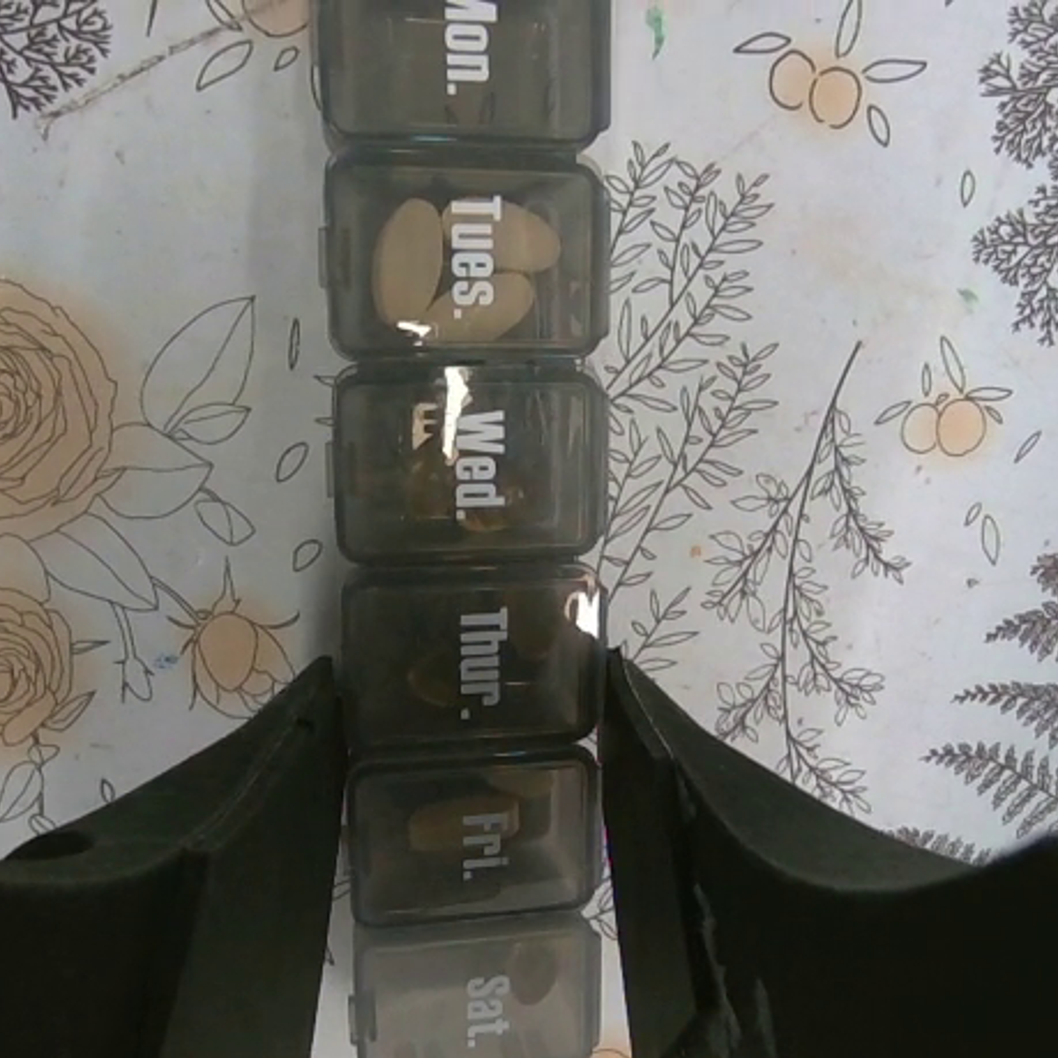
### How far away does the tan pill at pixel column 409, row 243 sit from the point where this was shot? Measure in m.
0.121 m.

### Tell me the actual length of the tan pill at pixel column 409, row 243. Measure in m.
0.016 m.

